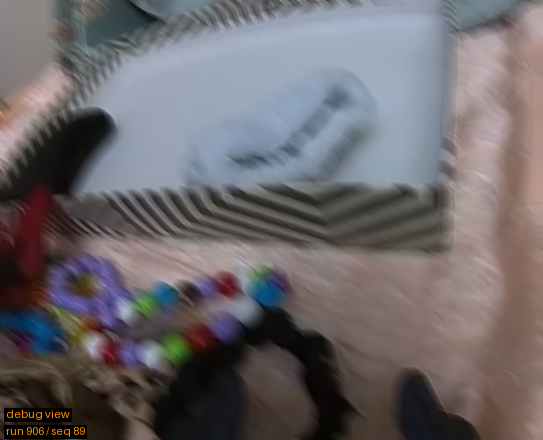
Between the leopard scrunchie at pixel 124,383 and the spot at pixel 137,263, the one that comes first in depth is the leopard scrunchie at pixel 124,383.
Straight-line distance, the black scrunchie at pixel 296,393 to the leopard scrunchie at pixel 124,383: 6.3 cm.
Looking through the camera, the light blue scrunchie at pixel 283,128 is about 16.2 cm away.
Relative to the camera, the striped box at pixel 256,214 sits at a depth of 15.9 cm.
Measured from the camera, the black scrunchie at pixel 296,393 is 12.6 cm away.
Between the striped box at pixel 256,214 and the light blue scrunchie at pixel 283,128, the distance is 3.6 cm.
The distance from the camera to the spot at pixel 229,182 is 15.6 cm.
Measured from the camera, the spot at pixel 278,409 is 12.4 cm away.
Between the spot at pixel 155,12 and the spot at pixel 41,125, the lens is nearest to the spot at pixel 41,125.
